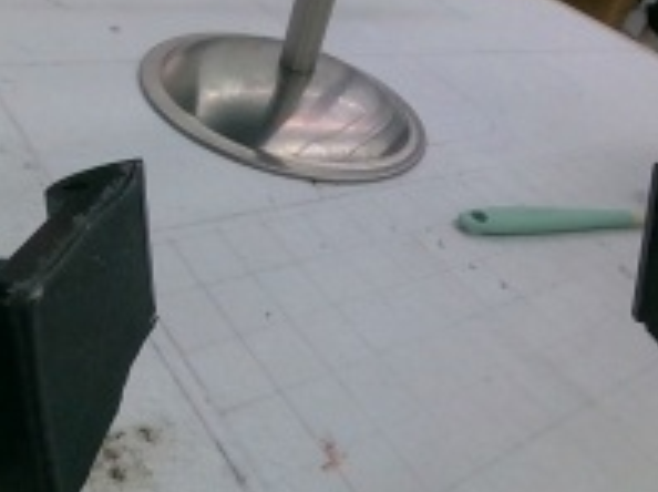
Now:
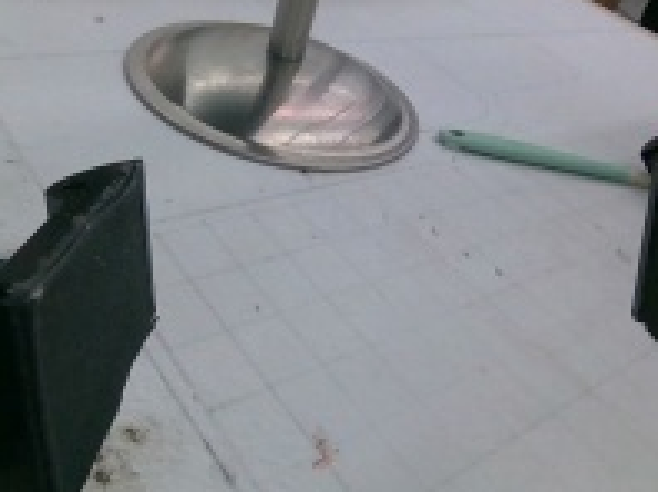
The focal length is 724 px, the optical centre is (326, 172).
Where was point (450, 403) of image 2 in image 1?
[455, 412]
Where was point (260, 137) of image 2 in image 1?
[271, 148]
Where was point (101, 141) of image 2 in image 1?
[116, 148]
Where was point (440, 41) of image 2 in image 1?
[447, 57]
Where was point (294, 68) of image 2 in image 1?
[304, 80]
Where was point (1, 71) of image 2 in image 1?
[19, 77]
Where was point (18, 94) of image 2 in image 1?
[35, 101]
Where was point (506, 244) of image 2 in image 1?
[511, 257]
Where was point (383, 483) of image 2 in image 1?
[390, 488]
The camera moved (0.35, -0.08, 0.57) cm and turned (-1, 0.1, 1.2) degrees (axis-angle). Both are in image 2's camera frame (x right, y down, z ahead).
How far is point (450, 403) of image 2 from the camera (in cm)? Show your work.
Match in image 1: (455, 412)
Lens distortion: small
With the camera's turn undone = (455, 412) rotated by (1, -0.1, -1.2) degrees = (458, 395)
Shift in x = 458 - 450 = 8 px, too small to triangulate
Depth ≈ 21.8 cm
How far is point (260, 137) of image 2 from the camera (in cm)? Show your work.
Match in image 1: (271, 148)
Lens distortion: small
With the camera's turn undone = (271, 148) rotated by (1, -0.1, -1.2) degrees = (269, 137)
Shift in x = 269 - 260 = 9 px, too small to triangulate
Depth ≈ 31.3 cm
